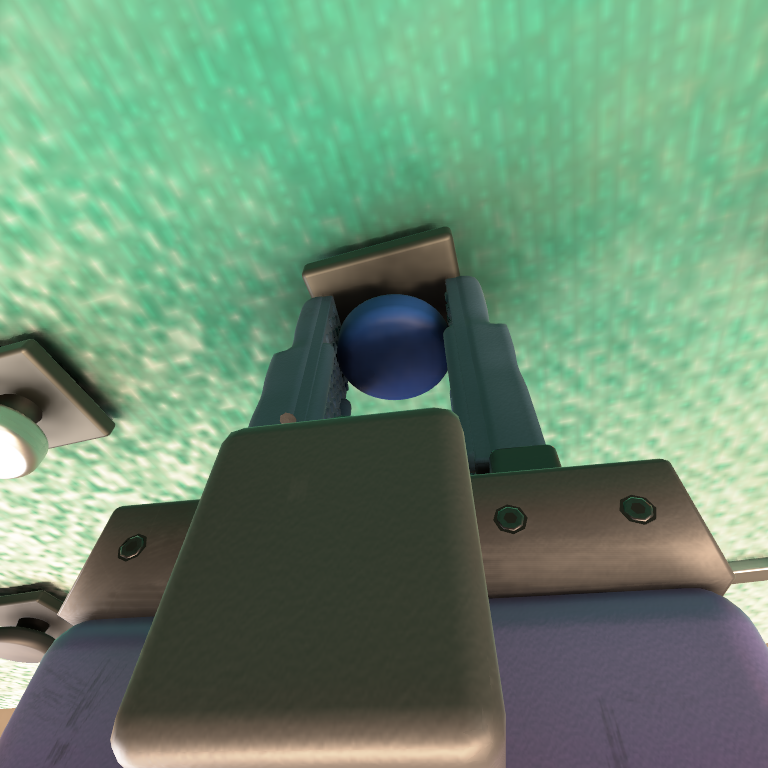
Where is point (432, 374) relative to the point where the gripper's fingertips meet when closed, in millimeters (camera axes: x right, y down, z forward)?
(11, 18, -14)

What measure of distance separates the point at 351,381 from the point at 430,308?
34 mm

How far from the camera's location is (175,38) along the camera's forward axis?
4.66 inches

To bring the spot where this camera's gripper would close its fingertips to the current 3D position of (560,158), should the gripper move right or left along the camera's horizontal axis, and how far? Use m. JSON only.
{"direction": "right", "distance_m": 0.049}

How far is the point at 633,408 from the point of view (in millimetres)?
204

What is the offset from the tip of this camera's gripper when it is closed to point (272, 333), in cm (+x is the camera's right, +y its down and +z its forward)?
(-4.8, 0.2, 2.2)

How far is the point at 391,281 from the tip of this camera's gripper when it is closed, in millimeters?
15

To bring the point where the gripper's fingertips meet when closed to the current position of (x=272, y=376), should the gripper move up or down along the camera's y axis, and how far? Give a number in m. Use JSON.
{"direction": "down", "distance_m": 0.019}

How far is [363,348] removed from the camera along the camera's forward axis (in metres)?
0.136

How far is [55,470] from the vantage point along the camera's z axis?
0.776 ft

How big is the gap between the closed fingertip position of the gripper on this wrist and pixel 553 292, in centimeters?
6.0

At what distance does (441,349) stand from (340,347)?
3.0 cm

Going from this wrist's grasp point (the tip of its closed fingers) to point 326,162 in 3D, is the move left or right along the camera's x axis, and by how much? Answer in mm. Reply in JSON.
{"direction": "left", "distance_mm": 21}

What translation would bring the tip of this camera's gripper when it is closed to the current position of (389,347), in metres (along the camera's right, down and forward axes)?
(-0.002, 0.011, -0.021)

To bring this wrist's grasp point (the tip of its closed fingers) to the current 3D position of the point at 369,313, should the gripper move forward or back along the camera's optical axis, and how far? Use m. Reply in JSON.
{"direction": "back", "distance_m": 0.026}

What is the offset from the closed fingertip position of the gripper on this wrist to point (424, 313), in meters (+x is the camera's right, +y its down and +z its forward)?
(0.008, 0.001, -0.025)

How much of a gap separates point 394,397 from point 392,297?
0.034 metres

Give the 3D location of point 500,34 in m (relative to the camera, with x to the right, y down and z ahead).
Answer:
(0.030, -0.090, 0.117)

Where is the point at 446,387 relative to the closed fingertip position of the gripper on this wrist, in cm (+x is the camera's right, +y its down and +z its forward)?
(2.3, 2.3, 4.0)

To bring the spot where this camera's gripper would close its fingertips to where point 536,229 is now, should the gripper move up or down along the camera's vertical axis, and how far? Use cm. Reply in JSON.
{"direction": "up", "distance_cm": 3.0}
